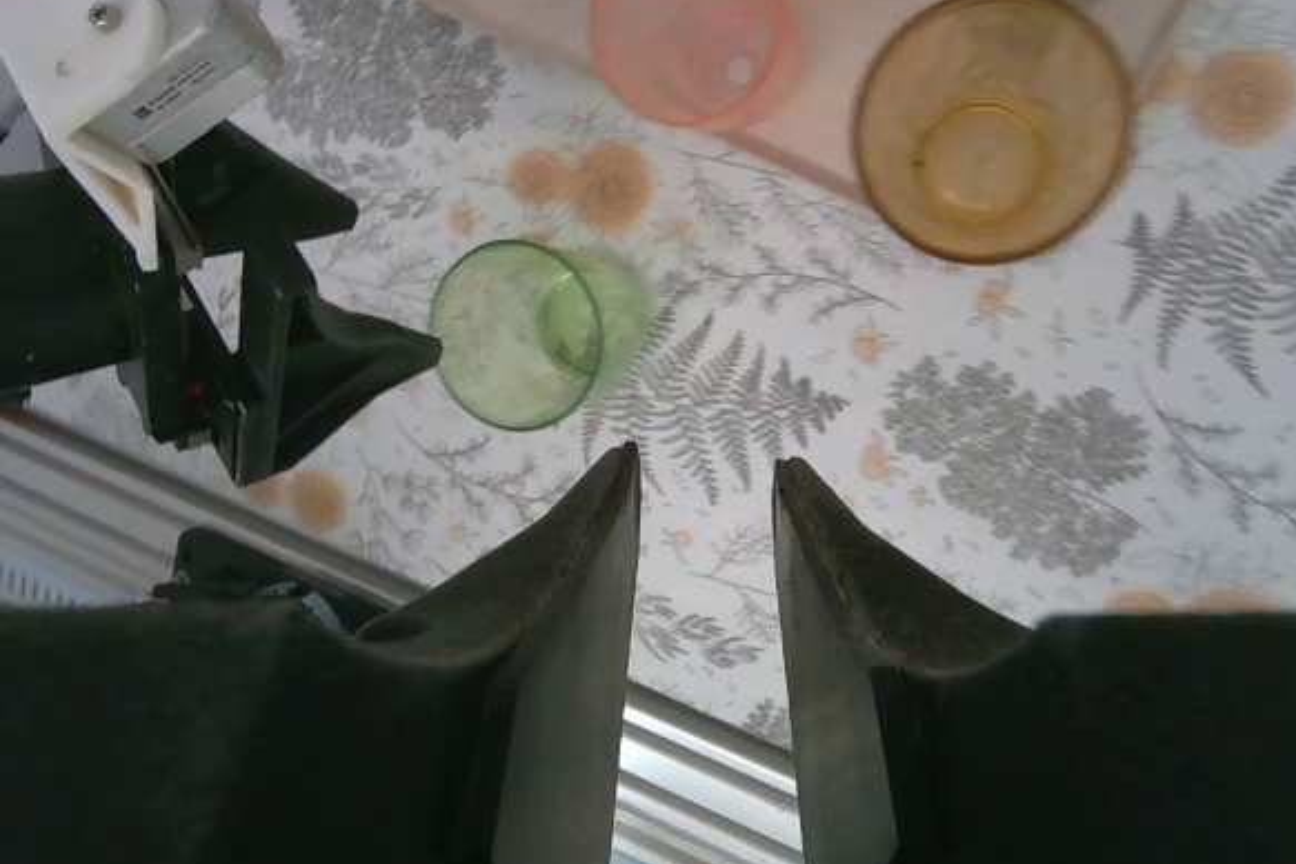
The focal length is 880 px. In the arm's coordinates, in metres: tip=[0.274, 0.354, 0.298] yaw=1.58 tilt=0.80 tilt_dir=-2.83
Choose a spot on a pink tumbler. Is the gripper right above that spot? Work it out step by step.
Pink tumbler: pixel (690, 18)
Where the gripper would land: (886, 338)
Offset right in the image: about -0.096 m
Offset up in the image: about 0.153 m
Image right, in the arm's axes = (cos(yaw), sin(yaw)) = (cos(1.58), sin(1.58)) = (-0.009, 1.000)
Image up, in the arm's axes = (-sin(yaw), cos(yaw)) = (-1.000, -0.009)
Move = offset right * image right + offset up * image up = -0.096 * (-0.009, 1.000) + 0.153 * (-1.000, -0.009) = (-0.152, -0.097) m
Goal = tip + move = (0.274, 0.354) + (-0.152, -0.097) = (0.122, 0.257) m
Length of the move = sqrt((-0.152)^2 + (-0.097)^2) = 0.180 m
Lined up (within 0.02 m)? 0.180 >= 0.02, so no
